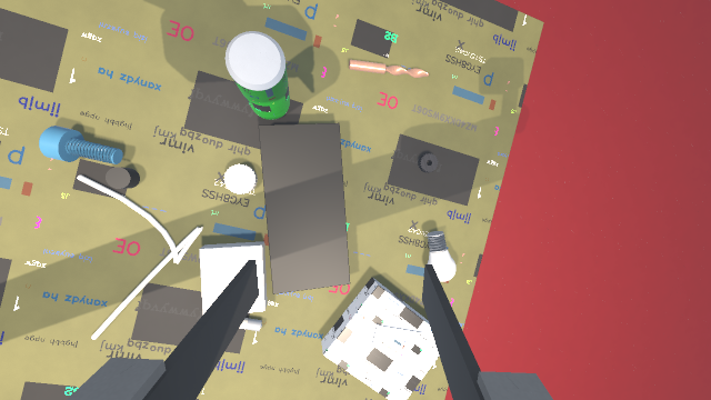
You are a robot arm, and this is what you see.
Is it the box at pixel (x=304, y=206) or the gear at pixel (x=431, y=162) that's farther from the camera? The gear
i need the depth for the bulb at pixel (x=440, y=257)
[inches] 16.3in
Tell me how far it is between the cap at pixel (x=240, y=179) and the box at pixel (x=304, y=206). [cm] 9.1cm
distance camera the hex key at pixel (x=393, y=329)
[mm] 402mm
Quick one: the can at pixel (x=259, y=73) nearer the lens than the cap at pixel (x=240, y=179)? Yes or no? Yes
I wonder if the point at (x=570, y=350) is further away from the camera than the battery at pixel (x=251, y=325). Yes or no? Yes
